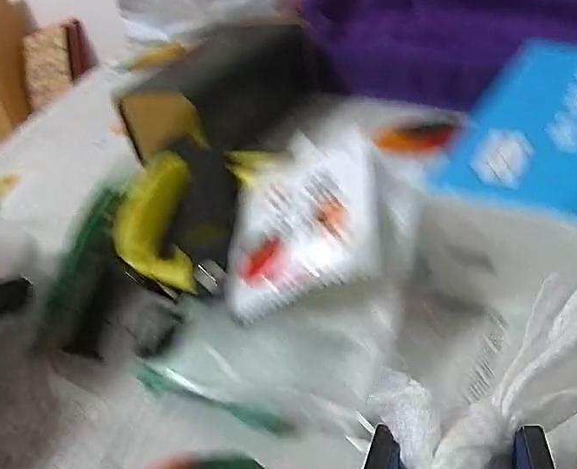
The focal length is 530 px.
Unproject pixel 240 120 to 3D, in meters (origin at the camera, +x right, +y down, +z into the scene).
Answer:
(-0.032, -0.070, 0.327)

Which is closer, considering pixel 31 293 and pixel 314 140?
pixel 31 293

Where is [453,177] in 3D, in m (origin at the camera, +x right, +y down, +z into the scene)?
(0.057, -0.021, 0.180)

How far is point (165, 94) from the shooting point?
0.30 m

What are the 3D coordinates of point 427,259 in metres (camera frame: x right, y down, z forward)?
(0.053, 0.009, 0.199)

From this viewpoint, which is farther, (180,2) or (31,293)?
(180,2)

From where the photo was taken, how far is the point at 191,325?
20.5 cm

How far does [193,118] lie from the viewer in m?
0.30

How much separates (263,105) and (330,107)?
0.05m

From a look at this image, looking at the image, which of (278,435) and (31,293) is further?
(31,293)

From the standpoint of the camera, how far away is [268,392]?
0.18 meters

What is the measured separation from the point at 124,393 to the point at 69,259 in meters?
0.09

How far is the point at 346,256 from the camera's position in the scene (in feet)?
0.56

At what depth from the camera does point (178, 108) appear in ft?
0.99

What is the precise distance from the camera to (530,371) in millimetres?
113

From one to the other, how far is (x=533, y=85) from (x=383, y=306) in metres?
0.13

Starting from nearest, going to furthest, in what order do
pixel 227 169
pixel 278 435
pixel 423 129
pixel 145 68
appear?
pixel 278 435 < pixel 227 169 < pixel 423 129 < pixel 145 68

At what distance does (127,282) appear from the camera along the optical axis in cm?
27.1

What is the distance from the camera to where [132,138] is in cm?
35.2

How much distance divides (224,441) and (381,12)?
45.0cm

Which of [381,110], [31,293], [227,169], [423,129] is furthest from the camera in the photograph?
[381,110]

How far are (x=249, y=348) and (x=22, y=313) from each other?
0.562 feet

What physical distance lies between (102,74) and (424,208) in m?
0.52
